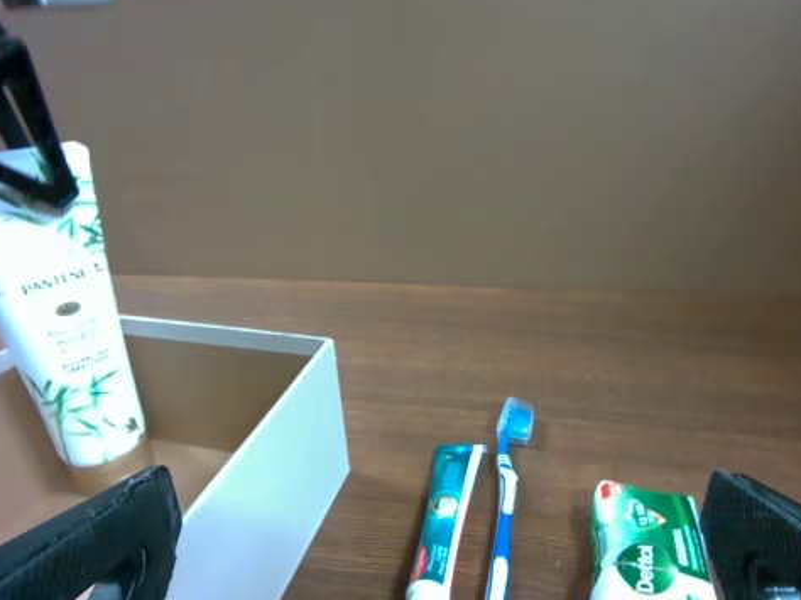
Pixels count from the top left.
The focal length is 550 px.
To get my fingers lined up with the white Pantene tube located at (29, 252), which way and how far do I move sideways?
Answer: Something like 8.8 inches to the left.
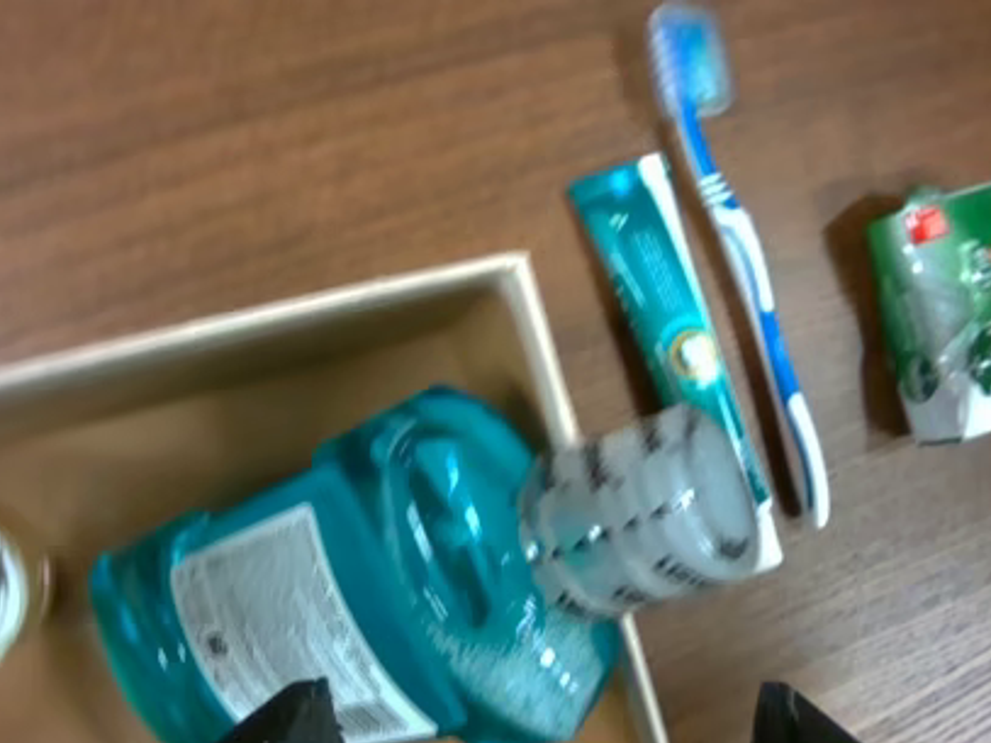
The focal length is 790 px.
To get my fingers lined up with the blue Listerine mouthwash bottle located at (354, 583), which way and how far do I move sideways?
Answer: Something like 1.5 inches to the left.
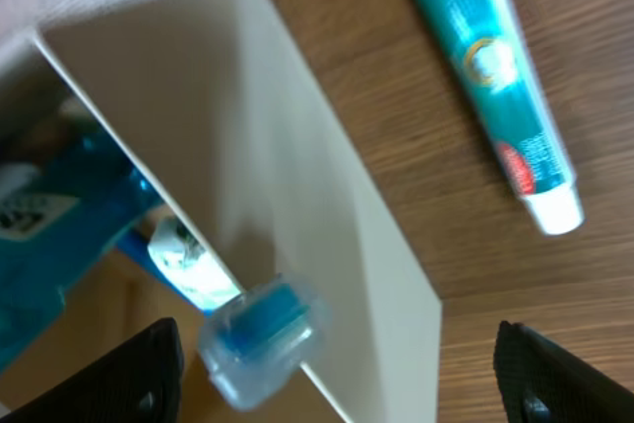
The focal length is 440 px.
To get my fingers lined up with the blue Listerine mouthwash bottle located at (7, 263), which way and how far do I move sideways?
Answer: Something like 3.8 inches to the left.
